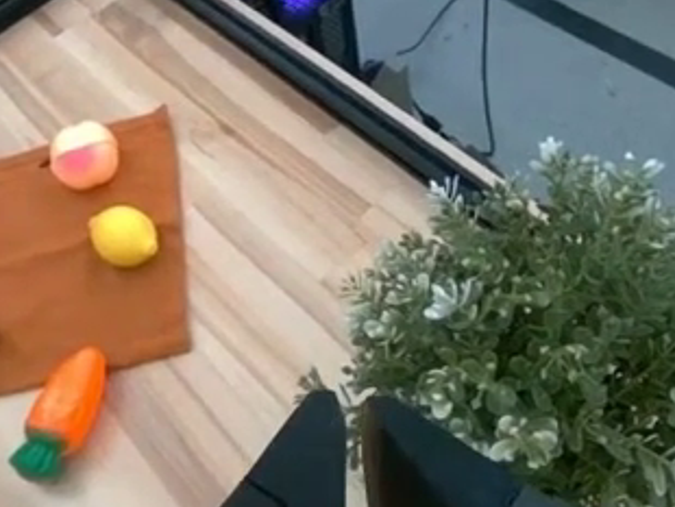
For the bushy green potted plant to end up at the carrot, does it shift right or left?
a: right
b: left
b
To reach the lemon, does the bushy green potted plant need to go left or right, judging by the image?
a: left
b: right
a
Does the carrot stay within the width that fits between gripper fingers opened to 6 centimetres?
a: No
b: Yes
b
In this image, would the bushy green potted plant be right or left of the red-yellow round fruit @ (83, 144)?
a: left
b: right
b
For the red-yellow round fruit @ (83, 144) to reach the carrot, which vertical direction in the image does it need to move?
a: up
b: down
b
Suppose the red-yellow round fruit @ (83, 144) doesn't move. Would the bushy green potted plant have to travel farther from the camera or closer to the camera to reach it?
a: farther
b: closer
a
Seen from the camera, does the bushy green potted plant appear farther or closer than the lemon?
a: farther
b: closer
b
